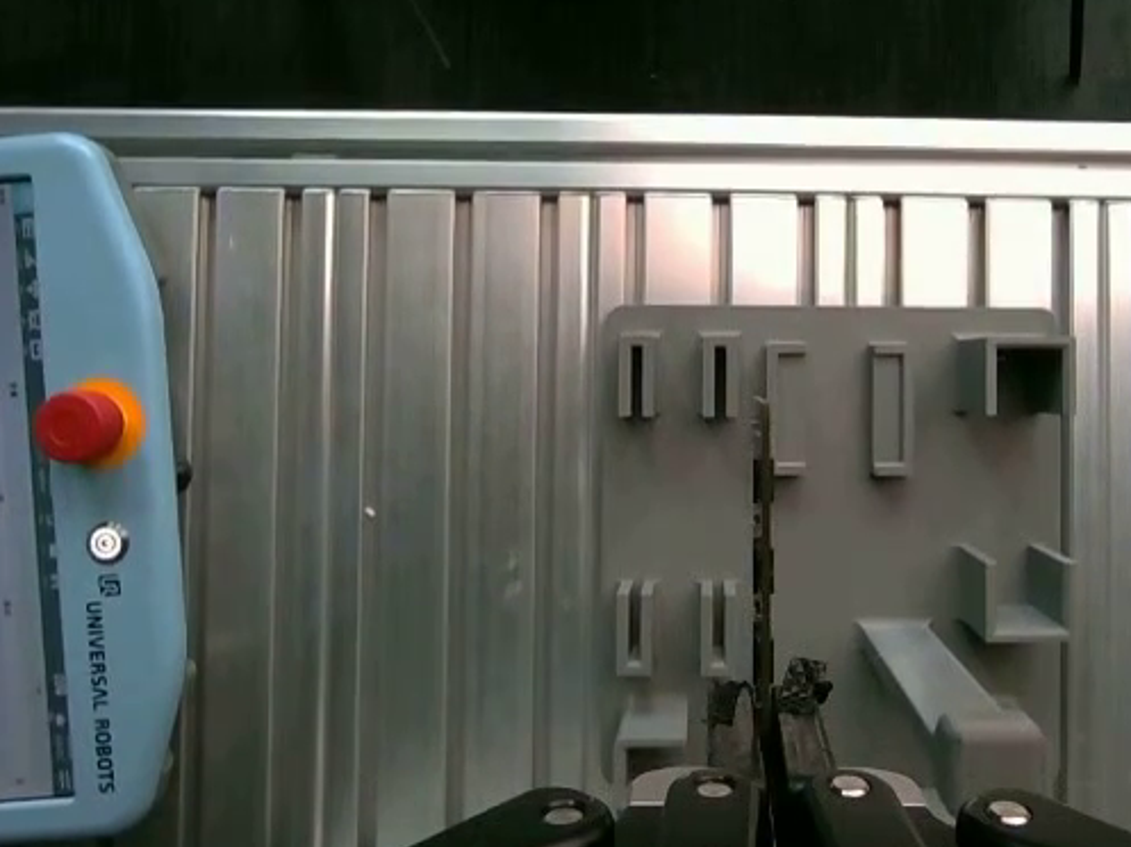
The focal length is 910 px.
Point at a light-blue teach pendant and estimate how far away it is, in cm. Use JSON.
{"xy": [69, 495], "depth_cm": 37.0}
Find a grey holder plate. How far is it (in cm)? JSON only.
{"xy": [820, 540], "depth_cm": 40.7}
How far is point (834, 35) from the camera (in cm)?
123.5
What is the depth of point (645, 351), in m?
0.39
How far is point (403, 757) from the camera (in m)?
0.41
